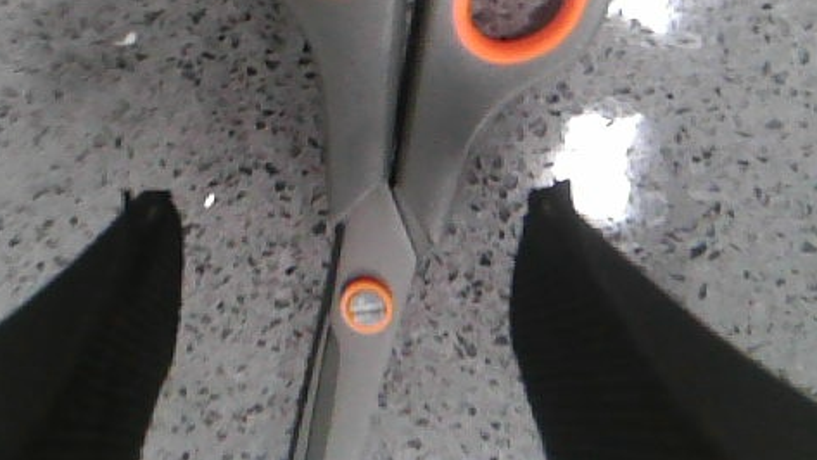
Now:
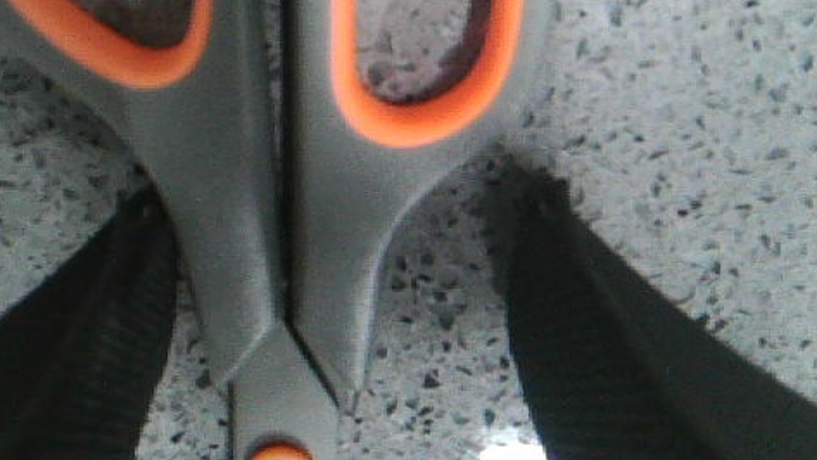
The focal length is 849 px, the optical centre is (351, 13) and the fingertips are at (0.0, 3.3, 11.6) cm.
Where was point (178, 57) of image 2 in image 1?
out of view
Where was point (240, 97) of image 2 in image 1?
[384, 15]
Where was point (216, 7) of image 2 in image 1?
out of view
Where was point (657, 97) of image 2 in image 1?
[687, 67]
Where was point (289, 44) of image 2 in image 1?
out of view
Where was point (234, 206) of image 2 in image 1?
[366, 92]
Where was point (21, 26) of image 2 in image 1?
out of view
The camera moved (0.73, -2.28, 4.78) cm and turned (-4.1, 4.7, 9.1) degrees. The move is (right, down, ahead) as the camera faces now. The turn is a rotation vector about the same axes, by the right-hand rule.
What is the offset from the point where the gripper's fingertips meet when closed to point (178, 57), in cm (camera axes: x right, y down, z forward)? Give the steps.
Match in image 1: out of view, so can't triangulate
Estimated depth: about 11.0 cm
Right of the camera = (x - centre x) * depth / focal length = (178 - 351) * 11.0 / 849 = -2.2 cm
Down from the camera = (y - centre y) * depth / focal length = (57 - 13) * 11.0 / 849 = 0.6 cm
From the fingertips = (right, down, depth) - fingertips = (-2.2, 0.6, 11.0) - (0.0, 3.3, 11.6) = (-2.2, -2.7, -0.6) cm
Would closing now pinch that exact spot? no
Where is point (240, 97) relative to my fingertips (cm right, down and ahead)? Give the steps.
Match in image 1: (384, 15)
Lens distortion: small
With the camera's turn undone = (384, 15) rotated by (4.1, -4.7, -9.1) degrees = (310, -45)
Shift in y = -45 - 97 = -142 px
Pixels from centre = -45 - 13 = -58 px
Depth = (focal length * move down - pixels from centre * move ahead) / shift = (849 * (-2.28) - (-58) * 4.78) / (-142) = (-1935.72 - (-277.24)) / (-142) = -1658.48 / (-142) = 11.7 cm
Right of the camera = (x - centre x) * depth / focal length = (240 - 351) * 11.7 / 849 = -1.5 cm
Down from the camera = (y - centre y) * depth / focal length = (97 - 13) * 11.7 / 849 = 1.2 cm
From the fingertips = (right, down, depth) - fingertips = (-1.5, 1.2, 11.7) - (0.0, 3.3, 11.6) = (-1.5, -2.1, 0.1) cm
Would closing now pinch that exact spot? no
